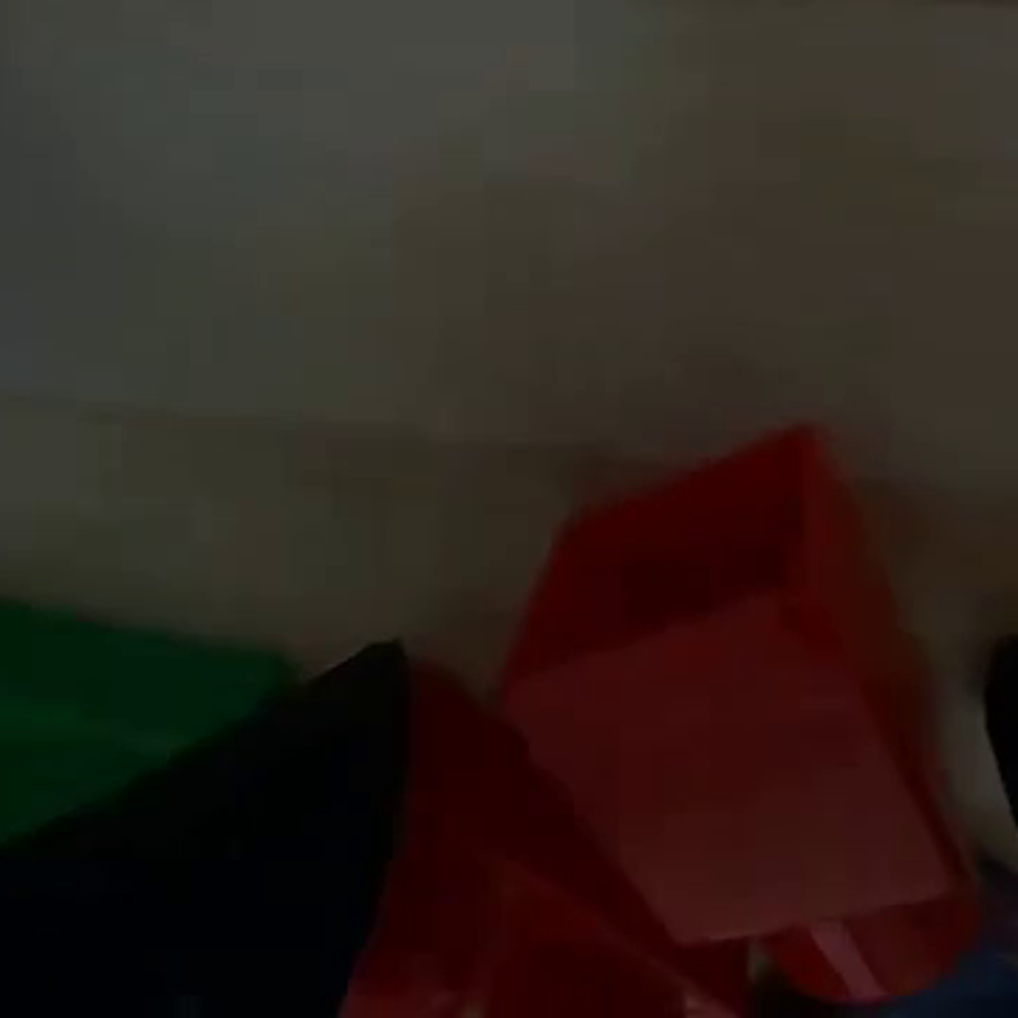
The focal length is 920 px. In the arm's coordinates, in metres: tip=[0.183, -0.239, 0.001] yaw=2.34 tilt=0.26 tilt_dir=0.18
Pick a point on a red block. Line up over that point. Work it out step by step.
Red block: pixel (716, 680)
Spot straight below the gripper: (710, 676)
Offset right in the image ≈ 0.001 m
Offset up in the image ≈ 0.020 m
Image right, in the arm's axes = (cos(yaw), sin(yaw)) = (cos(2.34), sin(2.34)) = (-0.696, 0.718)
Image up, in the arm's axes = (-sin(yaw), cos(yaw)) = (-0.718, -0.696)
Move = offset right × image right + offset up × image up = 0.001 × (-0.696, 0.718) + 0.020 × (-0.718, -0.696) = (-0.015, -0.013) m
Target = tip + move = (0.183, -0.239) + (-0.015, -0.013) = (0.168, -0.252) m
Length of the move = √((-0.015)² + (-0.013)²) = 0.01985 m
Lined up already (within 0.02 m)? 0.01985 < 0.02, so yes
